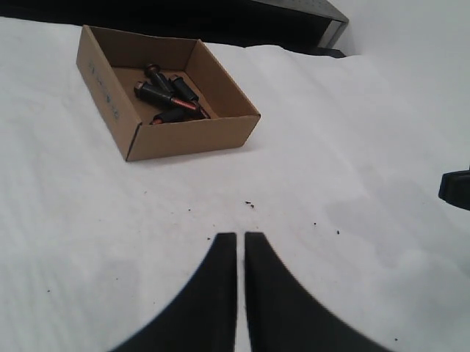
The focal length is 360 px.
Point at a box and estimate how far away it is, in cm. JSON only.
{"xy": [113, 56], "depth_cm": 42.1}
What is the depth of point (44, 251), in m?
0.26
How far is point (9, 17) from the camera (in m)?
0.41
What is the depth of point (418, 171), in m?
0.59
